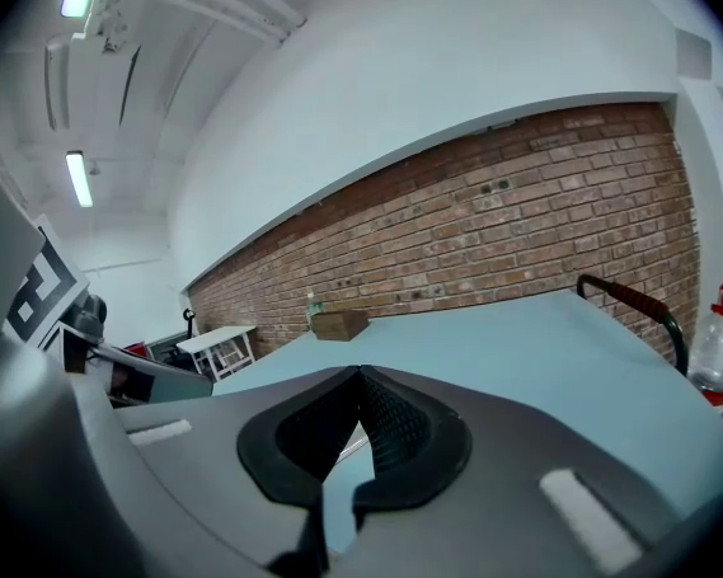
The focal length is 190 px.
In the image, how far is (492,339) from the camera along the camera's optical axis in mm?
453

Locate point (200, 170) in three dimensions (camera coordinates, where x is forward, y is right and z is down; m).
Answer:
(1.484, -1.764, -1.258)

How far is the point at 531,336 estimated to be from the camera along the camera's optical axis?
39.1 cm

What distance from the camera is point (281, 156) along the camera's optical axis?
2.823ft

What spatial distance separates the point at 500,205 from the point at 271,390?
83.1 cm

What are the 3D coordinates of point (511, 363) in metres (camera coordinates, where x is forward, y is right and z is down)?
(0.339, 0.318, 0.164)

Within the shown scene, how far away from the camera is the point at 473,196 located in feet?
2.04

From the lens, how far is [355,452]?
0.26 m

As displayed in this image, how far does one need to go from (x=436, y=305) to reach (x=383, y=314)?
260 mm

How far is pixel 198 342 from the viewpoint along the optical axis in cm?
140.8

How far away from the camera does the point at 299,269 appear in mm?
1157

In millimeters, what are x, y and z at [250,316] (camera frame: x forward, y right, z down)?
(1618, -1012, 268)

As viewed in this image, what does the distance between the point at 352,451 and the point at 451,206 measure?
2.631 ft

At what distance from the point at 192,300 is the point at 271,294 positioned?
277.4 centimetres

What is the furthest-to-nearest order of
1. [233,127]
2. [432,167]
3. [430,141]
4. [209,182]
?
[209,182] → [233,127] → [432,167] → [430,141]

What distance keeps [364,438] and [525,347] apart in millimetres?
402

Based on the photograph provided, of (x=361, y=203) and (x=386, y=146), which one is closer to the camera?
(x=386, y=146)

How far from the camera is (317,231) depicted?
102.2cm

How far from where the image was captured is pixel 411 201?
74.3cm

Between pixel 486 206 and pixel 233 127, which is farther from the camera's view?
pixel 233 127

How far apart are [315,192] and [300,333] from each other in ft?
3.01

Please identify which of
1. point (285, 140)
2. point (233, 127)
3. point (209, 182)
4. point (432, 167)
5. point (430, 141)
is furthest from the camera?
point (209, 182)

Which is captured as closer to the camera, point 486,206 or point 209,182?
point 486,206
